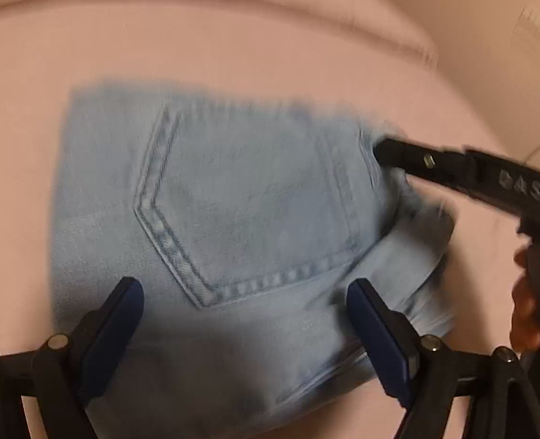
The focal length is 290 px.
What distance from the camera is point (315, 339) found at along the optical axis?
4.64 inches

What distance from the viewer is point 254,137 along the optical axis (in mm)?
170

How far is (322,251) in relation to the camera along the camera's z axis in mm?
146

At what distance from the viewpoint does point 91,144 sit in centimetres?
13.4

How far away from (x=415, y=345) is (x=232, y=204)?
0.105 m

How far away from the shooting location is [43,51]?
0.172 meters

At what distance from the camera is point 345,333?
4.83 inches

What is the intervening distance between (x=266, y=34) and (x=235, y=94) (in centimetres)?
16.9

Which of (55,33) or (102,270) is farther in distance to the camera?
(55,33)

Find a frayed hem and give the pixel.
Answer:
(425,237)

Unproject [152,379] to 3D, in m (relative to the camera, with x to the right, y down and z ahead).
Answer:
(-0.042, 0.060, 0.090)

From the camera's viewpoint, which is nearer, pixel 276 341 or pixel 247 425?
pixel 247 425

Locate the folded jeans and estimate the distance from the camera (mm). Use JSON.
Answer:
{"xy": [239, 227], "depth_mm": 139}

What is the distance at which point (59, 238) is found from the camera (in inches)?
4.14

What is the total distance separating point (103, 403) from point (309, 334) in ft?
0.290

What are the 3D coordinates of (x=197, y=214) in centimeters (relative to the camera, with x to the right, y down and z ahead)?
(-3.4, -0.2, 13.5)

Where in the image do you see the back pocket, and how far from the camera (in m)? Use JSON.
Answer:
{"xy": [249, 204], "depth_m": 0.148}

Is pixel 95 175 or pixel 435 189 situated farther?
pixel 435 189

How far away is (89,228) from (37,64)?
0.183 meters

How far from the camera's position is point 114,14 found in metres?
0.240
